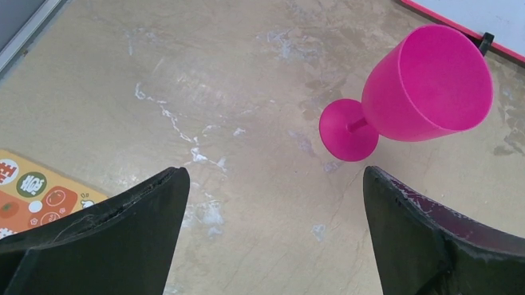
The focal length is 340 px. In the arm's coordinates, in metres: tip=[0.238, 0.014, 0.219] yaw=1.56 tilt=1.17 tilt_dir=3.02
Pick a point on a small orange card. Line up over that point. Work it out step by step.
Small orange card: pixel (15, 196)
Going straight down, the gripper lands at: (227, 206)
Error right in the image ≈ -0.179 m
Error up in the image ≈ 0.002 m
Image right, in the arm's axes = (cos(yaw), sin(yaw)) = (cos(1.56), sin(1.56)) = (0.011, 1.000)
Image up, in the arm's axes = (-sin(yaw), cos(yaw)) = (-1.000, 0.011)
Move = error right × image right + error up × image up = -0.179 × (0.011, 1.000) + 0.002 × (-1.000, 0.011) = (-0.004, -0.179) m
New position = tip + move = (0.238, 0.014) + (-0.004, -0.179) = (0.234, -0.165) m
Length of the move = √((-0.004)² + (-0.179)²) = 0.179 m
Lined up before moving (within 0.02 m)? 0.179 ≥ 0.02, so no
